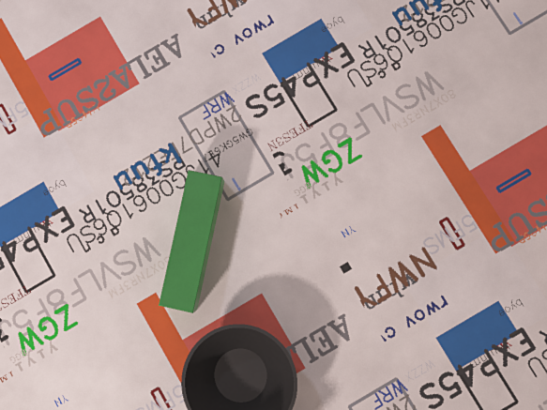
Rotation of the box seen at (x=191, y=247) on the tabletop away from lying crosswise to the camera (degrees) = 78
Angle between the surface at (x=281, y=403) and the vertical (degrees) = 25
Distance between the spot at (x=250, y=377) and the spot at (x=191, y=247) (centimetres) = 15
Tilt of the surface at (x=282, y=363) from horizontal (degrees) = 65
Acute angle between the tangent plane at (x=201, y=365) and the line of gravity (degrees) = 27
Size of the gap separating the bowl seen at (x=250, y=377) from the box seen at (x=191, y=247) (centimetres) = 2
